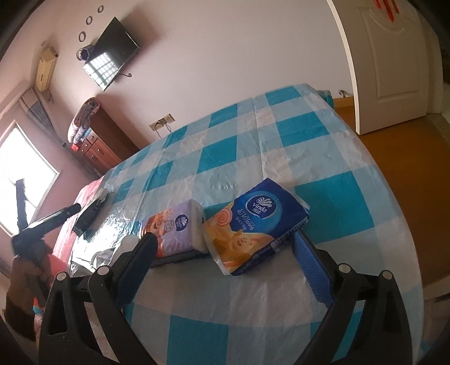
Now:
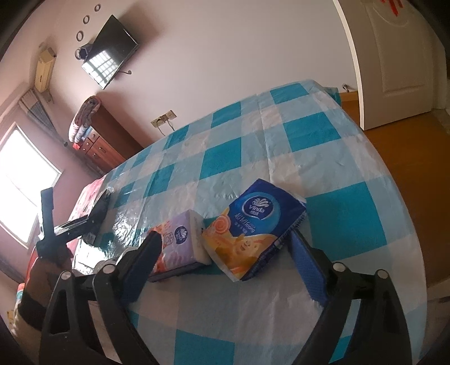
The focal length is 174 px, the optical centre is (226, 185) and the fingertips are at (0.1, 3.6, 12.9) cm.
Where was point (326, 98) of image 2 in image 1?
[317, 99]
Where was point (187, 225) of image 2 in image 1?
[188, 214]
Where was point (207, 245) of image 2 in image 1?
[206, 235]
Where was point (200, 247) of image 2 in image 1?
[199, 236]
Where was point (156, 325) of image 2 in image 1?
[151, 312]
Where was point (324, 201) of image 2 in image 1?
[312, 189]
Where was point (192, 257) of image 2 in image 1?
[190, 245]
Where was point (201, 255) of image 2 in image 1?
[199, 243]
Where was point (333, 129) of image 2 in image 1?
[322, 127]
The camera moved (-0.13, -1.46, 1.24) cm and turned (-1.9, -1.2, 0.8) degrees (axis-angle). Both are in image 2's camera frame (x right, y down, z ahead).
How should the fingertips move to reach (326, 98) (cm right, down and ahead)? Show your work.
In image 1: (317, 99)
Lens distortion: too large to triangulate
Depth ≈ 18.7 cm
Right of the camera ≈ 13.7 cm
Down from the camera ≈ -12.0 cm
From the fingertips = (right, down, depth) - fingertips = (13.7, -12.0, 18.7) - (0.1, 3.6, 12.9) = (13.6, -15.6, 5.8) cm
Would the fingertips close on that exact spot? no
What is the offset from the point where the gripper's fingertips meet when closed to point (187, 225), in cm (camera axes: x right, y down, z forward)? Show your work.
In image 1: (188, 214)
Lens distortion: too large to triangulate
Depth ≈ 14.2 cm
Right of the camera ≈ -3.3 cm
Down from the camera ≈ 3.4 cm
From the fingertips = (right, down, depth) - fingertips = (-3.3, 3.4, 14.2) - (0.1, 3.6, 12.9) = (-3.4, -0.2, 1.3) cm
Would the fingertips close on that exact spot? maybe
